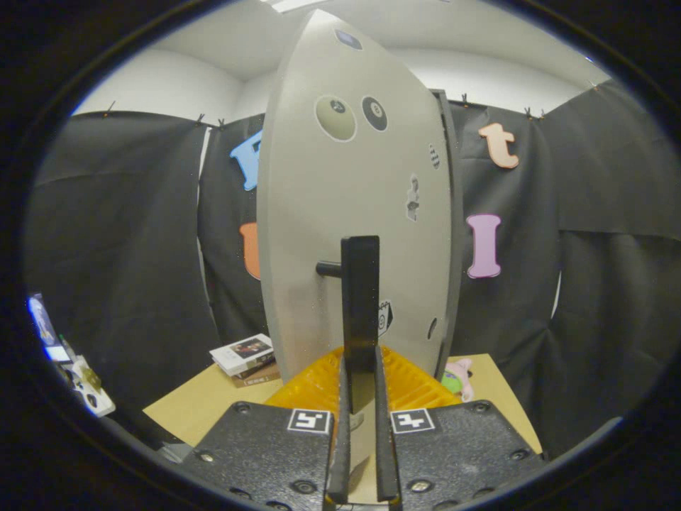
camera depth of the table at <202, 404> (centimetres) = 51.6
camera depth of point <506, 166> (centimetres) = 79.5
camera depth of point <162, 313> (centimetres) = 90.6
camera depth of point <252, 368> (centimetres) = 69.8
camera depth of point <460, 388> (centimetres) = 52.3
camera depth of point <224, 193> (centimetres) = 108.6
